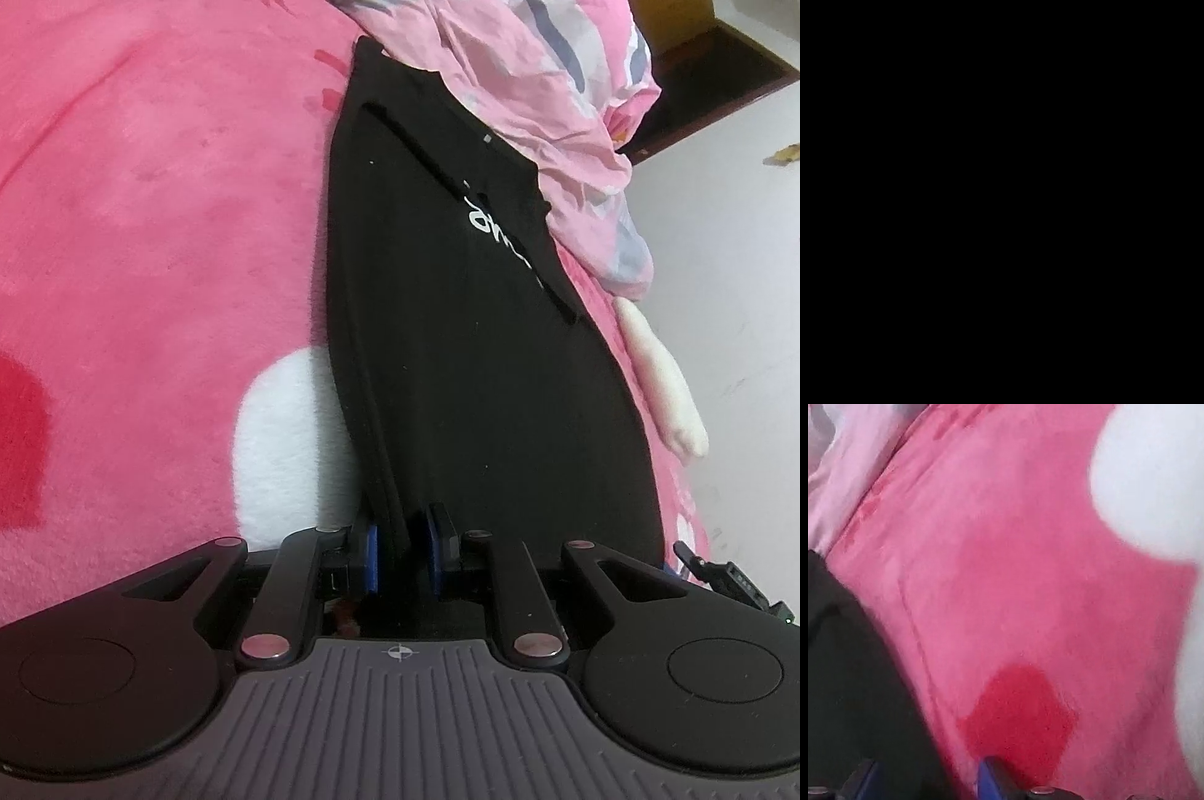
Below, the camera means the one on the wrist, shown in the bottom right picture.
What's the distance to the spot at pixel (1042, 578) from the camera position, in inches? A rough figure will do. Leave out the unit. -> 7
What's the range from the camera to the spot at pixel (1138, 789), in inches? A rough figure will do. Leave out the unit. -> 5
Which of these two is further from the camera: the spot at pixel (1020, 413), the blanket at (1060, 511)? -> spot at pixel (1020, 413)
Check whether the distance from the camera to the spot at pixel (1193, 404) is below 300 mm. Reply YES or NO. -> YES
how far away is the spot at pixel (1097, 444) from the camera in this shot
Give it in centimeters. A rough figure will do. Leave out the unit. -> 20
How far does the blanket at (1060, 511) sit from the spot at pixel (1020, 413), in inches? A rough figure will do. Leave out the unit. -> 6
